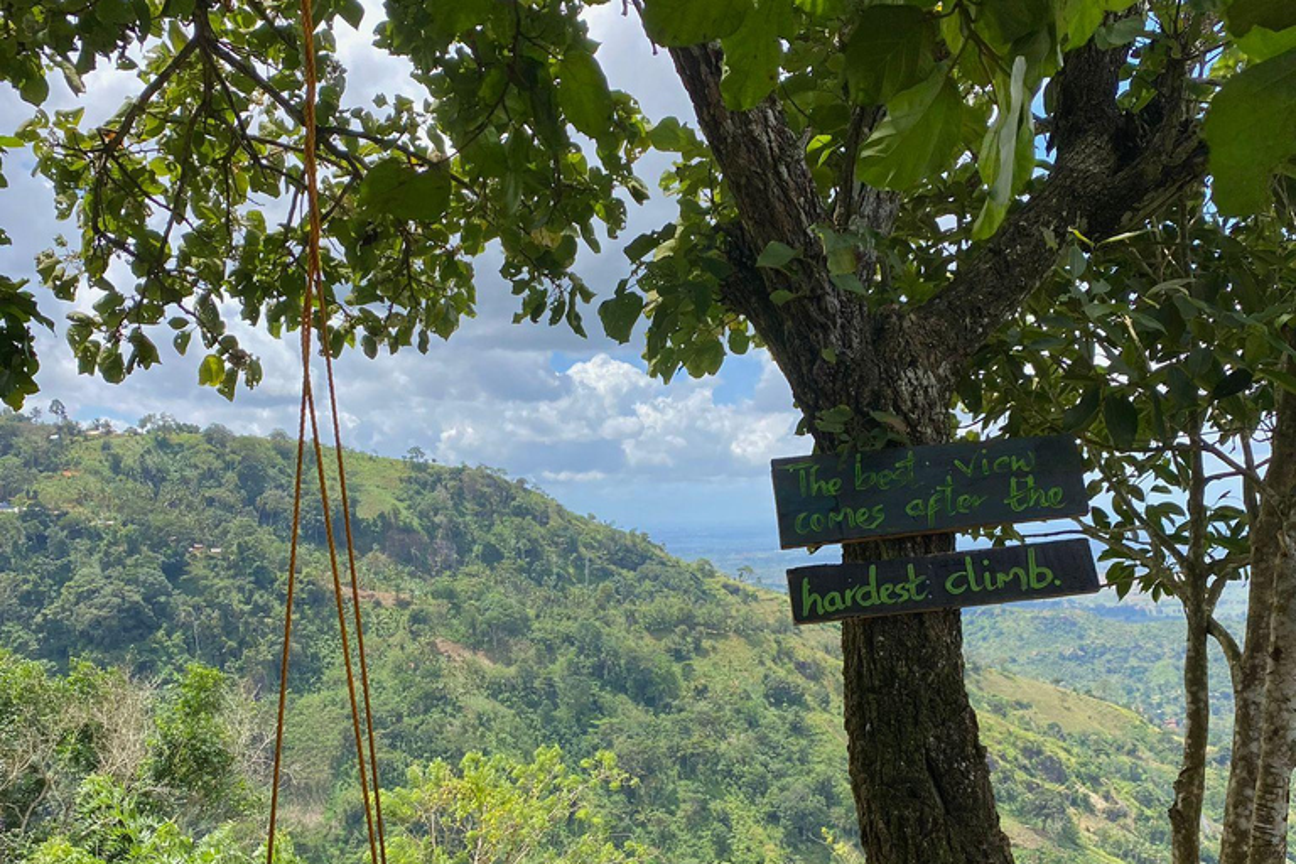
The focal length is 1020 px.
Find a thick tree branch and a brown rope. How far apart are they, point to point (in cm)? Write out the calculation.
Thick tree branch: pixel (775, 218), depth ≈ 240.5 cm
Brown rope: pixel (355, 588), depth ≈ 189.5 cm
Gap in the image plane ≈ 115.3 cm
Depth gap = 240.5 - 189.5 = 51.0 cm
Total distance = √(gap in the image plane² + depth gap²) = √(115.3² + 51.0²) = 126.1 cm
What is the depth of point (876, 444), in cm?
236.3
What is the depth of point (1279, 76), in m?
0.867
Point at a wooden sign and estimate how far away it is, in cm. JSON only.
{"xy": [940, 581], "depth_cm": 229.2}
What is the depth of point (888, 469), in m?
2.359
